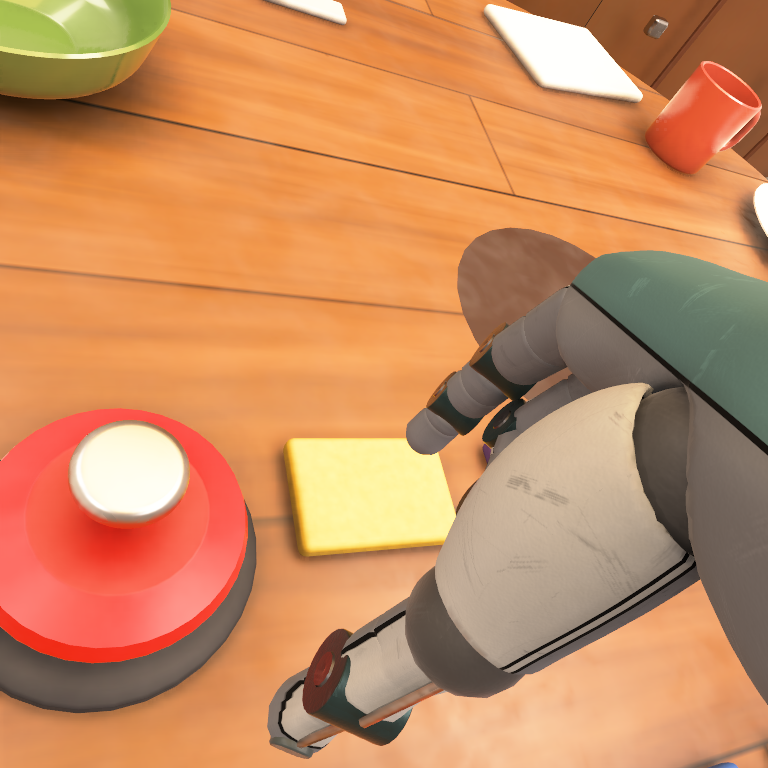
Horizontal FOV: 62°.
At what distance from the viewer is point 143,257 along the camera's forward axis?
349 millimetres

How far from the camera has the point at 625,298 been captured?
10.6cm

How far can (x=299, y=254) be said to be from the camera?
0.400 m

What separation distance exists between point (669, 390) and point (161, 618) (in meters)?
0.188

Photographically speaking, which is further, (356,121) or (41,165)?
(356,121)

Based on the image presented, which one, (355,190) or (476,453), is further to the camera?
(355,190)

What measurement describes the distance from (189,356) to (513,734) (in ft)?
0.776

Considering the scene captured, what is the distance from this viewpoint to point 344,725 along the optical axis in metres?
0.122

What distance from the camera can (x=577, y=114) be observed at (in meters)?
0.697

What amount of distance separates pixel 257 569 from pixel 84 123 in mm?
292

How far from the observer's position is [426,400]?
37.5 cm

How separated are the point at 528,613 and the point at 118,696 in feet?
0.637

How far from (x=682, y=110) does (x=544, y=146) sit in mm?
186

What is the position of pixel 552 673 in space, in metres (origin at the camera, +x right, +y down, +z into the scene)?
(0.082, 0.141, 0.310)

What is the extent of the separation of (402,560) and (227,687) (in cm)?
9.9

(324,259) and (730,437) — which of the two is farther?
(324,259)

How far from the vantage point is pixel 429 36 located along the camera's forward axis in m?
0.654

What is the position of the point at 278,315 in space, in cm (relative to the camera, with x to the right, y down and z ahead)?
(-6.1, -3.9, 36.5)

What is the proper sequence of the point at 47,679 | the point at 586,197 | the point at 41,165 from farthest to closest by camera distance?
the point at 586,197 → the point at 41,165 → the point at 47,679

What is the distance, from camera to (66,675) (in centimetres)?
22.0

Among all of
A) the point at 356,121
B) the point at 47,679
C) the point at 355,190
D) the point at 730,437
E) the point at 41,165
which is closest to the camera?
the point at 730,437

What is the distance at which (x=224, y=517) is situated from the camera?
9.45 inches

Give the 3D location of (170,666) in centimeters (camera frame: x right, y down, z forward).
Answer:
(-7.9, 10.4, 23.5)
